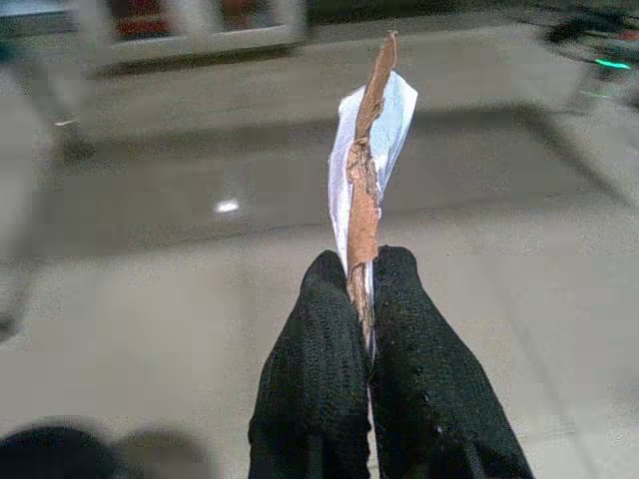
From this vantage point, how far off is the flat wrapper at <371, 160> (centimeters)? 10.0 centimeters
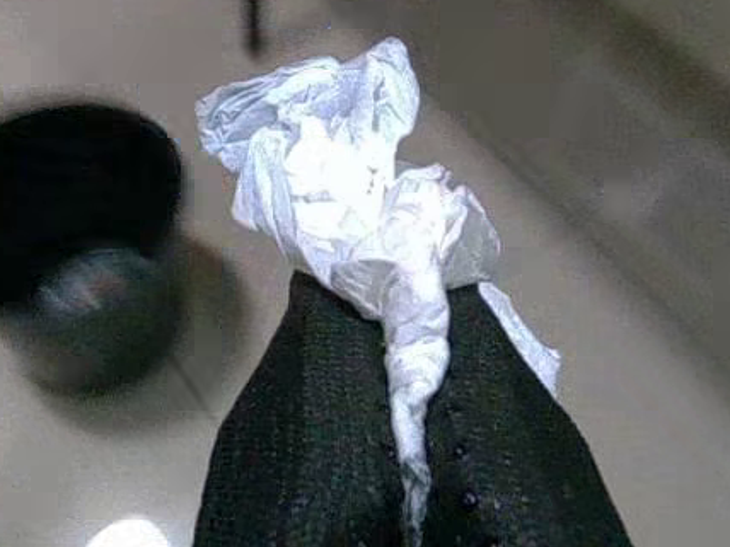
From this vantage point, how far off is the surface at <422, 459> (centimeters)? 6.4 centimeters
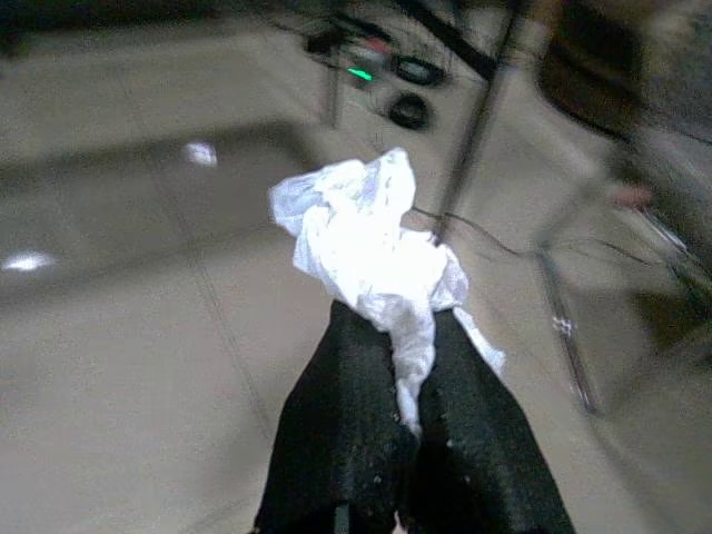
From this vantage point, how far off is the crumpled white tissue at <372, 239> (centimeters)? 8.5 centimeters
